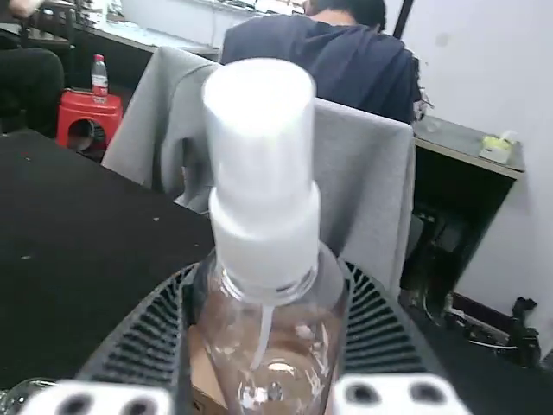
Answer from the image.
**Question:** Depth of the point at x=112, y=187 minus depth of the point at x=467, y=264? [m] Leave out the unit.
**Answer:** -0.98

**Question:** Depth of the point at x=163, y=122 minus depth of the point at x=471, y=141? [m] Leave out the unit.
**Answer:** -0.69

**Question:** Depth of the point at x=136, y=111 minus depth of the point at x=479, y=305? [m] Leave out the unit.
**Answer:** -0.83

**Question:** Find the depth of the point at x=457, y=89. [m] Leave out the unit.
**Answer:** 1.54

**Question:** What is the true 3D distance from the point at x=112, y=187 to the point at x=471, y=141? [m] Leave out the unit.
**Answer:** 1.32

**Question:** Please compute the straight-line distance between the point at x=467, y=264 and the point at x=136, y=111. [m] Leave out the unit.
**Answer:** 1.36

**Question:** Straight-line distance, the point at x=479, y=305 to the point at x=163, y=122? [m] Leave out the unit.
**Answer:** 1.42

